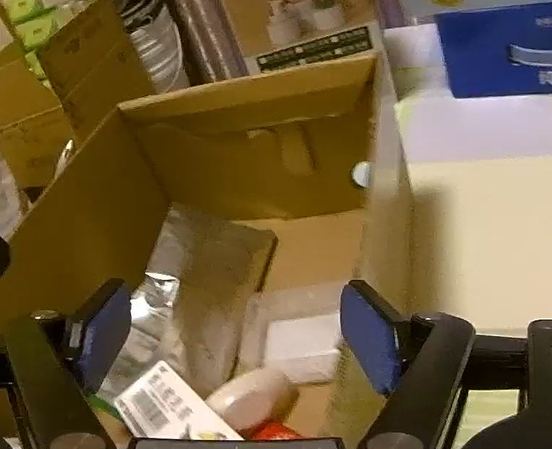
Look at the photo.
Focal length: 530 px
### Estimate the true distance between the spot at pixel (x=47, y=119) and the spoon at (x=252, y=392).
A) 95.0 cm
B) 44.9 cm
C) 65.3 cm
A) 95.0 cm

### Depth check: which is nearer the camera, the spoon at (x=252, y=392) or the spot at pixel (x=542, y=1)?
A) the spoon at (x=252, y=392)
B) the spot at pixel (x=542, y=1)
A) the spoon at (x=252, y=392)

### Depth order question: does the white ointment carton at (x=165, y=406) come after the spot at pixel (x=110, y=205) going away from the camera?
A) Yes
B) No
B) No

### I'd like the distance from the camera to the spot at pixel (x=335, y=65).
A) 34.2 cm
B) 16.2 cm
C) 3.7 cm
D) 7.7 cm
A) 34.2 cm

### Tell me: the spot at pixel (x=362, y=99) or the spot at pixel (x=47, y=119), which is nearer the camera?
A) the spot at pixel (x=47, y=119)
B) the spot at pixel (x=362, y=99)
B) the spot at pixel (x=362, y=99)

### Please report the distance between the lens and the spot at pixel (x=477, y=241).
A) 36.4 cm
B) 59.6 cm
A) 36.4 cm

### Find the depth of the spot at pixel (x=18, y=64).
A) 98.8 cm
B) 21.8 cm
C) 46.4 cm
A) 98.8 cm

